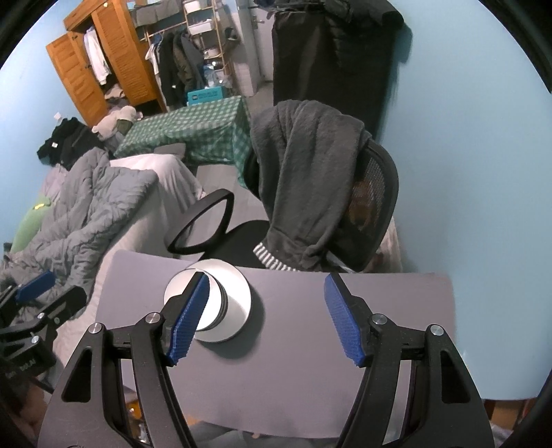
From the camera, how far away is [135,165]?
1060 mm

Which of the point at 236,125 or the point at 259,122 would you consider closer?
the point at 259,122

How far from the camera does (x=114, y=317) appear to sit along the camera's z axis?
416 millimetres

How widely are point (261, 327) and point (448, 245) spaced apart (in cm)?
50.3

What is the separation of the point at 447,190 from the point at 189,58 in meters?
1.994

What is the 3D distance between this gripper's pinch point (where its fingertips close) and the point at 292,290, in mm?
312

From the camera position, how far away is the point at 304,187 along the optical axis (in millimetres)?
509

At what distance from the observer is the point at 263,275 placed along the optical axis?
1.454ft

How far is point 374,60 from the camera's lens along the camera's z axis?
54.9cm

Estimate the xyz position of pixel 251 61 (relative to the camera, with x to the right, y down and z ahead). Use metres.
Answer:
(-0.185, -1.792, 1.843)

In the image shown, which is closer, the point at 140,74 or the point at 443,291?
the point at 443,291

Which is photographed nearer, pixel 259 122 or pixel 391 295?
pixel 391 295

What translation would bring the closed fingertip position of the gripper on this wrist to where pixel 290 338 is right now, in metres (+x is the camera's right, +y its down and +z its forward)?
(0.043, 0.188, 0.241)

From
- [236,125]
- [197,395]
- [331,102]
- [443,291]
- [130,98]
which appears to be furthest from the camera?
[130,98]

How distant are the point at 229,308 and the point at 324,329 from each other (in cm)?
19.0

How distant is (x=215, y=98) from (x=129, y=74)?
3.330 feet

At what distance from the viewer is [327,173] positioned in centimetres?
44.1

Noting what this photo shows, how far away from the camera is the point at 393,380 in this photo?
4.5 cm

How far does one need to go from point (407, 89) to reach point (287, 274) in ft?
2.390

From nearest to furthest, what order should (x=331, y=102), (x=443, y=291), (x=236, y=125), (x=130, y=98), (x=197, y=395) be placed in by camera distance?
(x=197, y=395) < (x=443, y=291) < (x=331, y=102) < (x=236, y=125) < (x=130, y=98)

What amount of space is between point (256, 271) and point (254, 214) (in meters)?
0.898

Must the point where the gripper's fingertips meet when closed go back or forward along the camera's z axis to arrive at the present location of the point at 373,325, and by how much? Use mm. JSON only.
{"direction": "back", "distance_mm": 58}

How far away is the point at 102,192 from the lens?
3.118 ft

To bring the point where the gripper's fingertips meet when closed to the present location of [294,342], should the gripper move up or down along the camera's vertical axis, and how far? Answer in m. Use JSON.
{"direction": "down", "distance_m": 0.193}

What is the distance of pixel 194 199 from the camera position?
134.1cm

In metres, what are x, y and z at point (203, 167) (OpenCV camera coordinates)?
(-0.519, -0.449, 1.604)

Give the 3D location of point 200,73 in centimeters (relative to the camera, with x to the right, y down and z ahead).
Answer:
(-59.8, -132.6, 146.5)
